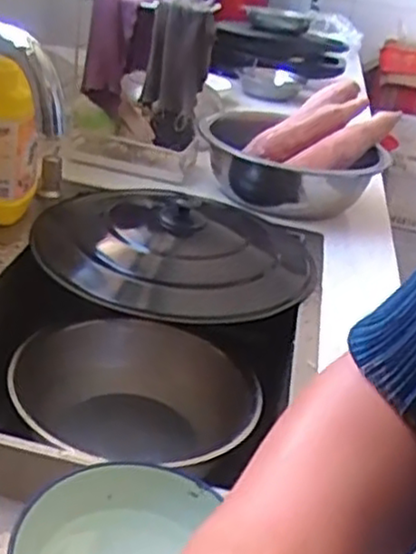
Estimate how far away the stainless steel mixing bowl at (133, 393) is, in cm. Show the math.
Edges: (6, 379), (262, 404)
Physical span ≈ 30.8 cm
Span in the image = √((262 - 6)² + (404 - 379)²) = 257 px
Focal length ≈ 700 px
Depth = focal length × physical span / span in the image = 700 × 30.8 / 257 = 83.9 cm
